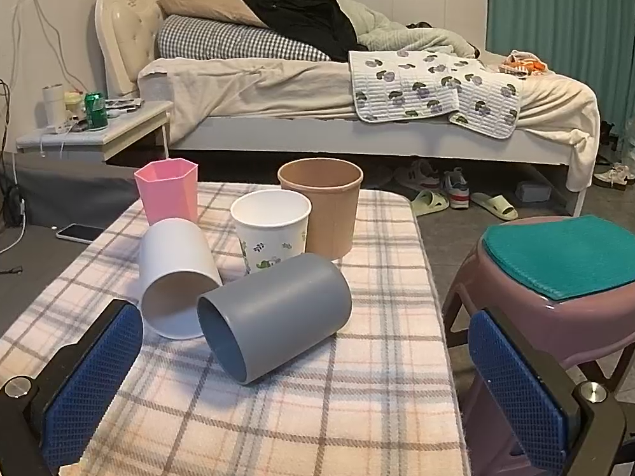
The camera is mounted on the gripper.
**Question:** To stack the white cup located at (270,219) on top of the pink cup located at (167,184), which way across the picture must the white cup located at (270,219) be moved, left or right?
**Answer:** Left.

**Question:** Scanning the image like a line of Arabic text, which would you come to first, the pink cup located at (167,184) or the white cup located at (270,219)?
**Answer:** The white cup.

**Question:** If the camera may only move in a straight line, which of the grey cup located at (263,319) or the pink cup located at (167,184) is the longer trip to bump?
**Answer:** The pink cup.

